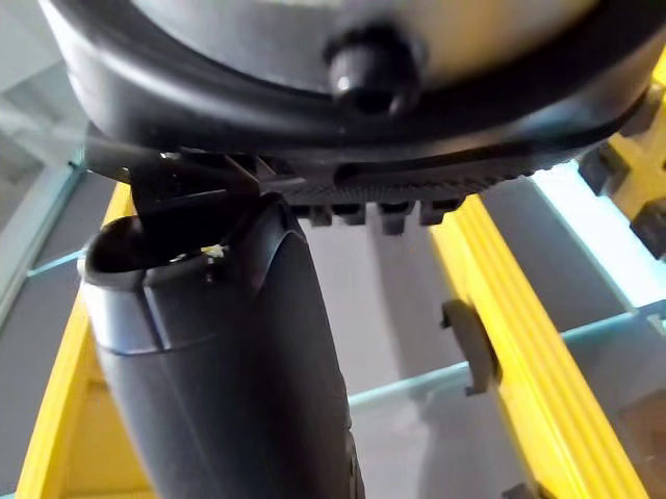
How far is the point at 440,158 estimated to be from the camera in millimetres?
61

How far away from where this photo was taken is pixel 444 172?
0.063m

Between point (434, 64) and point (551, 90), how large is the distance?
0.062ft

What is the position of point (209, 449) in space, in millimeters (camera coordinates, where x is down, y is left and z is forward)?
(38, 25, 60)

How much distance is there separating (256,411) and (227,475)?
1.4 centimetres

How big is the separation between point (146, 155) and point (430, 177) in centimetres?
5.8

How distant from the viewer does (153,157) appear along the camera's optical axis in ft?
0.205

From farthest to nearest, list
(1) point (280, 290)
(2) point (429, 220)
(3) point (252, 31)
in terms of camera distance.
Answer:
(2) point (429, 220) → (1) point (280, 290) → (3) point (252, 31)

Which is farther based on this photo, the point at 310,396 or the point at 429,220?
the point at 429,220

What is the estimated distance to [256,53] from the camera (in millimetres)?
45

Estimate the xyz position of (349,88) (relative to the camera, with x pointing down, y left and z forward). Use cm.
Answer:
(-2.3, -0.1, 4.4)

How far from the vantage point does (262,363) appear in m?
0.061

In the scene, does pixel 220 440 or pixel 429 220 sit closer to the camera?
pixel 220 440

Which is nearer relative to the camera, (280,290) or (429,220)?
(280,290)

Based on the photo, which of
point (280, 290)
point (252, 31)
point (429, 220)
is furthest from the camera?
point (429, 220)

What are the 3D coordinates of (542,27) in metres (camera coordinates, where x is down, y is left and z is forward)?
(-0.032, -0.029, 0.044)

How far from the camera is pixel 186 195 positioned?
64mm

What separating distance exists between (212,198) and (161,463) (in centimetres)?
5.5

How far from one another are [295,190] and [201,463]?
0.197 ft

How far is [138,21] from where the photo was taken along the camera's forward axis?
0.145 ft

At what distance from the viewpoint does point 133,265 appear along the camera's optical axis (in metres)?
0.062

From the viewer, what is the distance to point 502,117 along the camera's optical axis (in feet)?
0.165

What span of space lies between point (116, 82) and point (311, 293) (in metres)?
0.056
